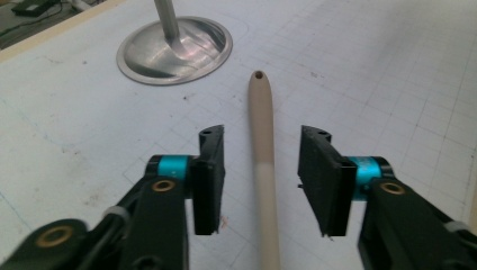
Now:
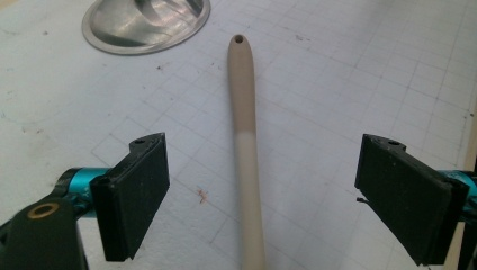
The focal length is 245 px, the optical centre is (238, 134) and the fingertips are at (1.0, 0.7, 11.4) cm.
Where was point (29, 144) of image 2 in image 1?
[68, 164]
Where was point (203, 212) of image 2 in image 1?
[223, 236]
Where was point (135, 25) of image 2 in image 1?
[164, 58]
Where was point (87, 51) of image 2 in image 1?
[120, 80]
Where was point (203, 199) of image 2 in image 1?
[224, 224]
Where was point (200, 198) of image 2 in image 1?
[222, 223]
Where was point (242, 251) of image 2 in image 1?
out of view
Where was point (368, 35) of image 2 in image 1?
[378, 74]
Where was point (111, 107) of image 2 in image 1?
[141, 133]
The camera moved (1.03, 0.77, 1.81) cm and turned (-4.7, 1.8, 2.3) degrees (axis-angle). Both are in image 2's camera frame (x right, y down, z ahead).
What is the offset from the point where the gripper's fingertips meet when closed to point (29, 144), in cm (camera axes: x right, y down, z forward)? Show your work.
Same point in image 1: (68, 164)
Lens distortion: small
Without the rotation = (68, 164) rotated by (4.7, -1.8, -2.3) degrees = (59, 151)
Disparity in x = 59 - 29 = 30 px
Pixels from centre = 59 - 238 = -179 px
Depth = (focal length × move right - pixels from centre × move ahead) / disparity = (245 × 1.03 - (-179) × 1.81) / 30 = (252.35 - (-323.99)) / 30 = 576.34 / 30 = 19.2 cm
Right of the camera ≈ -16.6 cm
Down from the camera ≈ 0.8 cm
Offset = (right, down, depth) - fingertips = (-16.6, 0.8, 19.2) - (1.0, 0.7, 11.4) = (-17.6, 0.1, 7.8) cm
Between the fingers? no
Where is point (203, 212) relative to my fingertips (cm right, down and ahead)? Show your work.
Same point in image 1: (223, 236)
Lens distortion: small, but the point shifts too little to triangulate reliably
Depth by eye ≈ 16.4 cm
Right of the camera = (x - centre x) × depth / focal length = (203 - 238) × 16.4 / 245 = -2.3 cm
Down from the camera = (y - centre y) × depth / focal length = (212 - 134) × 16.4 / 245 = 5.2 cm
Offset = (right, down, depth) - fingertips = (-2.3, 5.2, 16.4) - (1.0, 0.7, 11.4) = (-3.3, 4.5, 5.0) cm
Between the fingers? no
